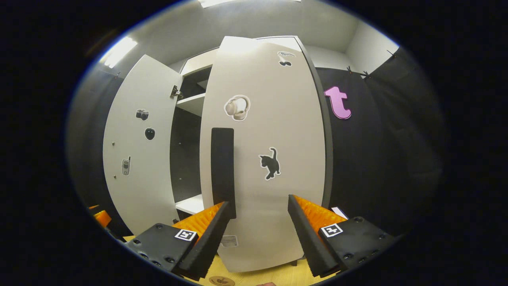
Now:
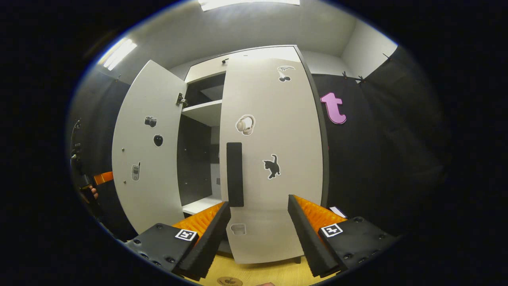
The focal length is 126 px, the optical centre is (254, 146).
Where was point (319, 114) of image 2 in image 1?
[323, 104]
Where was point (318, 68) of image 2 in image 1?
[322, 62]
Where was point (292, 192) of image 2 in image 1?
[292, 192]
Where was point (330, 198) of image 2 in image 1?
[332, 198]
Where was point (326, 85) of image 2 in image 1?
[330, 79]
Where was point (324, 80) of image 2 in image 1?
[328, 74]
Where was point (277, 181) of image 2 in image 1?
[275, 180]
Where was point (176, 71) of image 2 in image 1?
[173, 65]
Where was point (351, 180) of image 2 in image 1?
[355, 179]
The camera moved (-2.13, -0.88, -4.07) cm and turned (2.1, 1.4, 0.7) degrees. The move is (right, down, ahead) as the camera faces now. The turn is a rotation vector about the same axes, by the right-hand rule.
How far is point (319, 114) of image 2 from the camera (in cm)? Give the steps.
Match in image 1: (323, 104)
Lens distortion: too large to triangulate
Depth by eye ≈ 32.0 cm
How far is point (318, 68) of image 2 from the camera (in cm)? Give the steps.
Match in image 1: (322, 62)
Lens distortion: too large to triangulate
Depth by eye ≈ 131.0 cm
